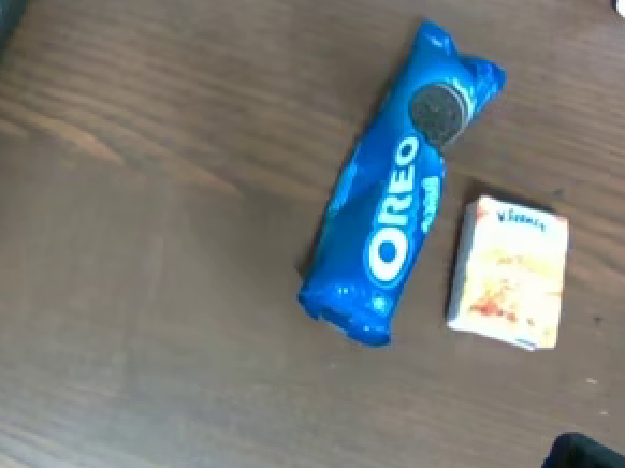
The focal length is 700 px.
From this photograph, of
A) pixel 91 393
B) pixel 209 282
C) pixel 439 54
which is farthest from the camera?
pixel 439 54

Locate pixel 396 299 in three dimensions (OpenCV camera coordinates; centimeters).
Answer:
(4.3, 3.5, 38.8)

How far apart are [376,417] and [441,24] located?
0.826 feet

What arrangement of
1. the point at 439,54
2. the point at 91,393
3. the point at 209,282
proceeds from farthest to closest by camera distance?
the point at 439,54 → the point at 209,282 → the point at 91,393

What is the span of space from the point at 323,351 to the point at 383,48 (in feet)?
0.646

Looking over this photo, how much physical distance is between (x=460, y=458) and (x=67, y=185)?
0.890ft

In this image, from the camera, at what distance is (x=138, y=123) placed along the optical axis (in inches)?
16.48

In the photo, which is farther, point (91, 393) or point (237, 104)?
point (237, 104)

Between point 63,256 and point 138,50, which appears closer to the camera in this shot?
point 63,256

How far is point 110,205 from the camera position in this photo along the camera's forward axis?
0.403m

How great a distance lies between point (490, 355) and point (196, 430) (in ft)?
0.561

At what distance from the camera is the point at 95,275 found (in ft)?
1.282

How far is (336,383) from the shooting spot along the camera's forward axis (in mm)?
397

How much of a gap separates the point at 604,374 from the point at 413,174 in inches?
6.17

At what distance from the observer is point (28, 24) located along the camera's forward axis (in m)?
0.425

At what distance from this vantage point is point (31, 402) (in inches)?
14.45

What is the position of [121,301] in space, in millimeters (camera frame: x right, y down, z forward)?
(-110, 39, 389)

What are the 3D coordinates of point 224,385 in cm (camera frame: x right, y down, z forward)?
(-5.0, 8.4, 38.7)

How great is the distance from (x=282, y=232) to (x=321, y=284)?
0.051 meters

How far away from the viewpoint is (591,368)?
0.422 m

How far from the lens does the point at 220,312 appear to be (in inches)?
15.63

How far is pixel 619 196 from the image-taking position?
45.3 centimetres
